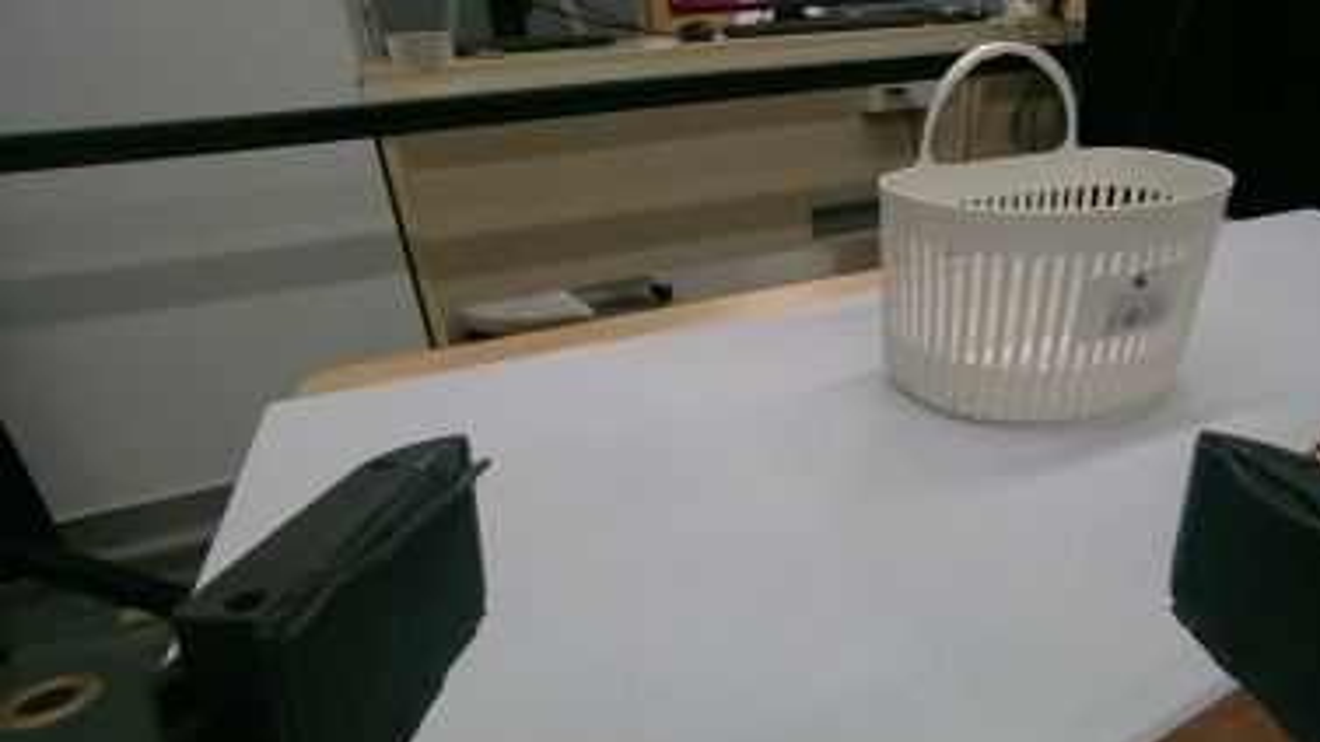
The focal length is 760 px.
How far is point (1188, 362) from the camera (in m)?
0.402
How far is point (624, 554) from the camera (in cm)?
28.4
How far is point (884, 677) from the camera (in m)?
0.226
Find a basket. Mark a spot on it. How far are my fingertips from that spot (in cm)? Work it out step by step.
Where the fingertips would meet: pixel (808, 470), depth ≈ 11.4 cm
Basket: pixel (1045, 246), depth ≈ 30.3 cm
Forward = object depth − fingertip depth = 30.3 − 11.4 = 18.9 cm
Right of the fingertips ≈ 11.1 cm
Down from the fingertips ≈ -7.7 cm
Straight-line distance = √(forward² + right² + down²) = √(18.9² + 11.1² + (-7.7)²) = 23.2 cm
